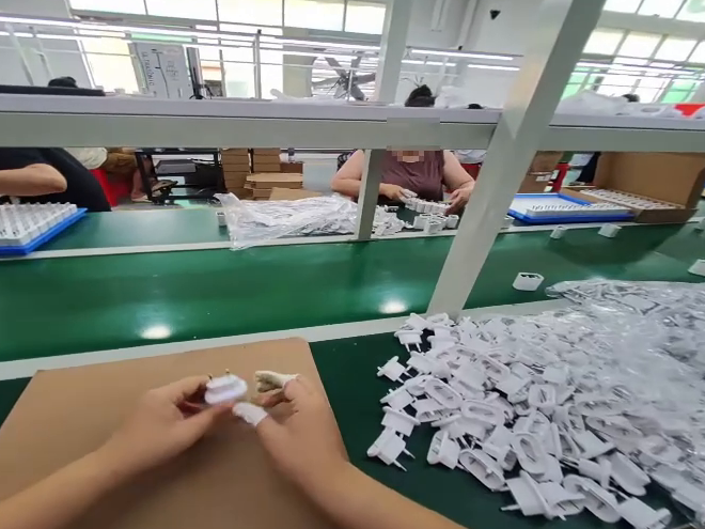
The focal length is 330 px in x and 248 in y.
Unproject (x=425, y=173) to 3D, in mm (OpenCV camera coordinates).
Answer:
(298, -508, 1399)

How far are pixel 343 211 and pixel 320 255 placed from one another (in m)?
0.252

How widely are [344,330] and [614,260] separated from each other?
3.034 ft

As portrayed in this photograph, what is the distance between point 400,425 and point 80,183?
4.670 ft

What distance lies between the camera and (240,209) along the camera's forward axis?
984mm

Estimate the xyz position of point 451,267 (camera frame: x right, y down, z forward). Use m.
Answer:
(0.160, 0.004, 0.570)

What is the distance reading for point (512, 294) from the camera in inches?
31.90

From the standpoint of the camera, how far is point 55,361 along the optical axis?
0.463 meters

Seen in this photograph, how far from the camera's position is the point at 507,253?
3.353 ft

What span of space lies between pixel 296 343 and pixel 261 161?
2.921 meters

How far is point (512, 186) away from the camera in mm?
447

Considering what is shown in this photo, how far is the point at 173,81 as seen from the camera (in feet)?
7.986

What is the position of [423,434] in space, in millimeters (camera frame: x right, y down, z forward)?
(82, 270, 428)

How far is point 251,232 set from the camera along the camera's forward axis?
2.968ft

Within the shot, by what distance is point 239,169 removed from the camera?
291.1cm

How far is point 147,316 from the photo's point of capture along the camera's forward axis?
819mm
